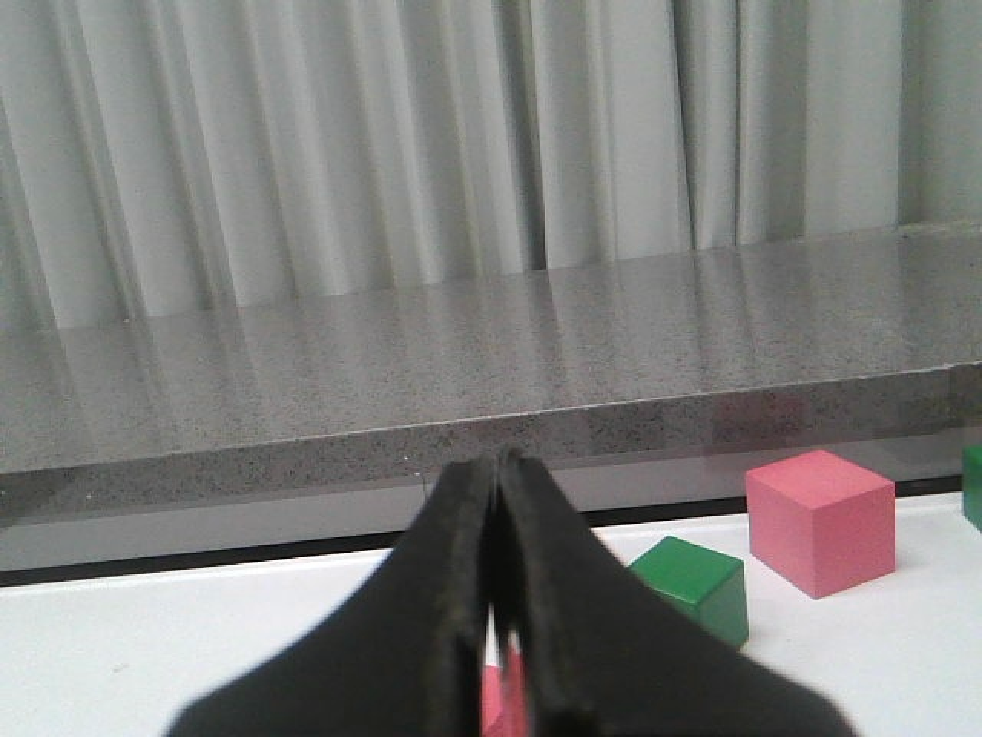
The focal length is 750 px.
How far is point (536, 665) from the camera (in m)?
0.066
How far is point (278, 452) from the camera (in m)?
0.550
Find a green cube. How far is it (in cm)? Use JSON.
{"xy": [694, 584], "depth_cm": 40.1}
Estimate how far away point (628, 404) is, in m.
0.528
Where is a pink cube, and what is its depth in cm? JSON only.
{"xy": [818, 521], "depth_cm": 43.8}
